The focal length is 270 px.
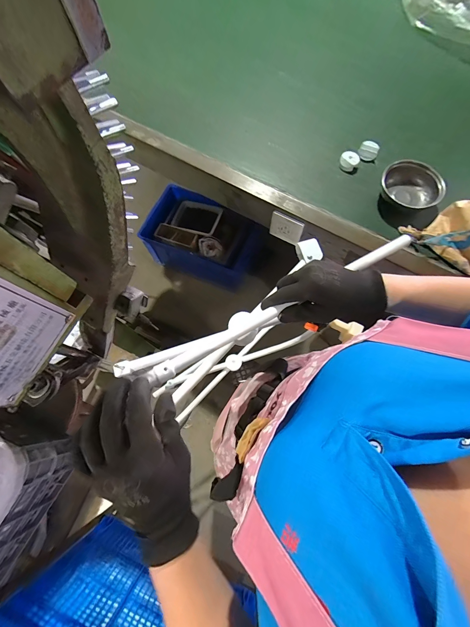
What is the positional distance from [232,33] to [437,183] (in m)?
1.205

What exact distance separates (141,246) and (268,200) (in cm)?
104.5

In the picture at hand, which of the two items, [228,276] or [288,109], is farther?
[228,276]

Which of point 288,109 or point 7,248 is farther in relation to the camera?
point 288,109

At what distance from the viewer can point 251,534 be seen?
0.197 metres

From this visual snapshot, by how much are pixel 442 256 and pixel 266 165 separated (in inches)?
19.57

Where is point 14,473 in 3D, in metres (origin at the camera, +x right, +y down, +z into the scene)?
(-0.396, 0.288, 0.492)

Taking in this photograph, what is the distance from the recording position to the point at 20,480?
51.0 centimetres

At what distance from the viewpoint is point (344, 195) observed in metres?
0.731

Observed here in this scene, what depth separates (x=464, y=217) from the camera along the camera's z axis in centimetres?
60.9

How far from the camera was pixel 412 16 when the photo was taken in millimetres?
945

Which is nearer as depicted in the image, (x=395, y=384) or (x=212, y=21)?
(x=395, y=384)

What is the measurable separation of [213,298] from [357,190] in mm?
1062

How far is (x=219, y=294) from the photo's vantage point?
1.623 meters

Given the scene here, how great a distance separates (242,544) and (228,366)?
0.633 metres

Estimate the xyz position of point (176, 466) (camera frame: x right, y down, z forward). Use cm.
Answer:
(-5.5, 14.3, 25.6)

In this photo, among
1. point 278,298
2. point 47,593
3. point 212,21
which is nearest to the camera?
point 278,298

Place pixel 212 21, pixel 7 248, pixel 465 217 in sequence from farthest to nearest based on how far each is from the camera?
pixel 212 21 → pixel 465 217 → pixel 7 248

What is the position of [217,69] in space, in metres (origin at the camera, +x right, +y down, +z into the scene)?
(-0.093, -1.303, 1.461)

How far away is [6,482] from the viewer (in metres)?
0.482

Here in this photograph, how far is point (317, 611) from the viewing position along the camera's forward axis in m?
0.152

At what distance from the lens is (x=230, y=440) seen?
42.6 centimetres

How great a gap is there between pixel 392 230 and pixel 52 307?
73.4cm
